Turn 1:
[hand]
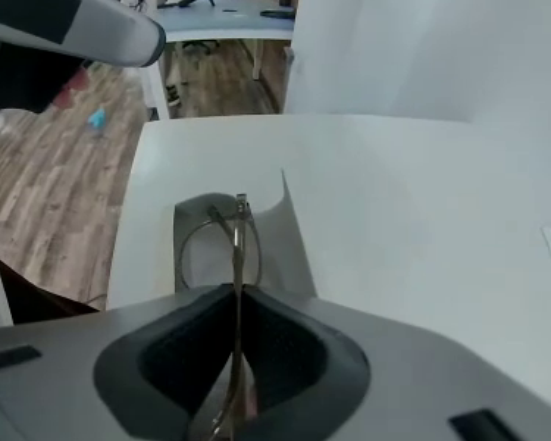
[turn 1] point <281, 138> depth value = 23.7 cm.
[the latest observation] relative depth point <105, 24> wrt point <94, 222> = -91.0 cm.
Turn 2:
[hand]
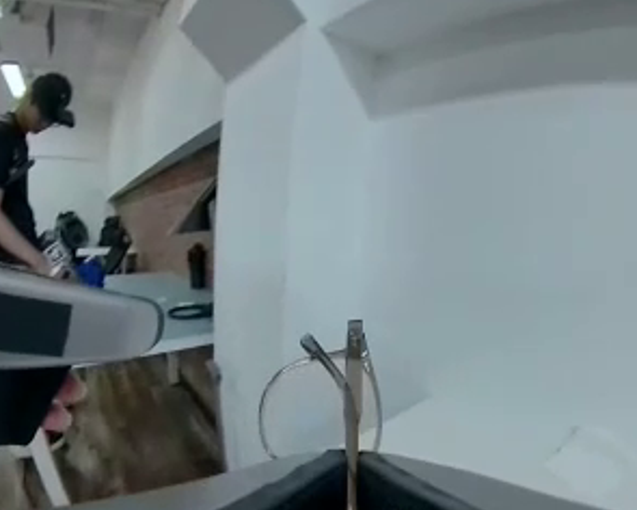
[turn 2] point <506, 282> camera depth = 46.4 cm.
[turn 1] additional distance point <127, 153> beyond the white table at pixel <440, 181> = 95.2 cm.
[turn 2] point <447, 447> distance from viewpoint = 41.3 cm.
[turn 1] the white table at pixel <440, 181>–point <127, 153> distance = 155.2 cm.
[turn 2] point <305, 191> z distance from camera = 62.3 cm.
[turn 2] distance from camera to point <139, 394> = 183.4 cm.
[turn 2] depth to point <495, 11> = 44.8 cm.
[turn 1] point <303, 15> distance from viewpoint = 53.7 cm.
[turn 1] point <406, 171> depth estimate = 24.5 cm.
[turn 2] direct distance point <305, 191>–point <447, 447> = 51.0 cm.
